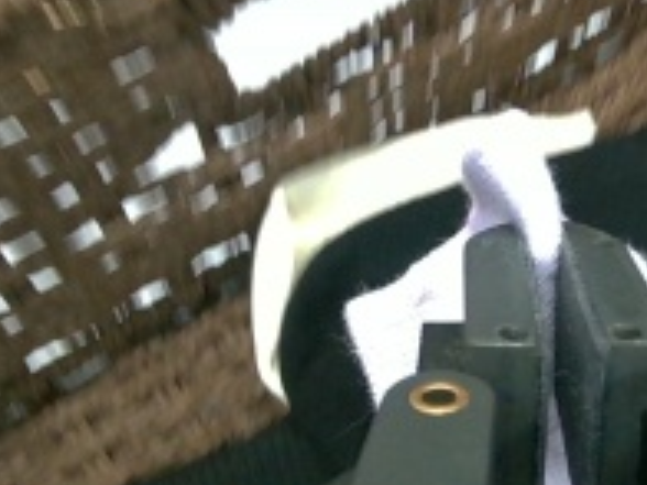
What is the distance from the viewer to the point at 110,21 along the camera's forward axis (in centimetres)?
15.3

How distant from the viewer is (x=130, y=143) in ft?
0.58

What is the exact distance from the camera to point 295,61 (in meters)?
0.18

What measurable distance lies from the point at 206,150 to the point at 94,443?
89 mm

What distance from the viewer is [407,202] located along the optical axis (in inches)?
7.84

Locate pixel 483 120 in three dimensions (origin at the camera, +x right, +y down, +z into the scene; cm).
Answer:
(4.9, -3.8, 21.5)

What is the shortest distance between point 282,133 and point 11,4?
7.0 centimetres

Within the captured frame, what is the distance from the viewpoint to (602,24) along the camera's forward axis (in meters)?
0.23

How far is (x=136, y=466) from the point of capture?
20.7 cm

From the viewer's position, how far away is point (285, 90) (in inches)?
7.35

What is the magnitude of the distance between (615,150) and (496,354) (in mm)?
133

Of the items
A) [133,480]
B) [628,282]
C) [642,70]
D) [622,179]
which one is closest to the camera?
[628,282]

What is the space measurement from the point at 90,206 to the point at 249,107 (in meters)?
0.04

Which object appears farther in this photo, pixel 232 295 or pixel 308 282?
pixel 232 295

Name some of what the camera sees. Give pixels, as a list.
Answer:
- white cloth (513, 186)

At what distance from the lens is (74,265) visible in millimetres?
194

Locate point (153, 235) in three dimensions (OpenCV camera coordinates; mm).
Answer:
(-43, -2, 198)

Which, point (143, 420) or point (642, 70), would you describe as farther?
point (642, 70)
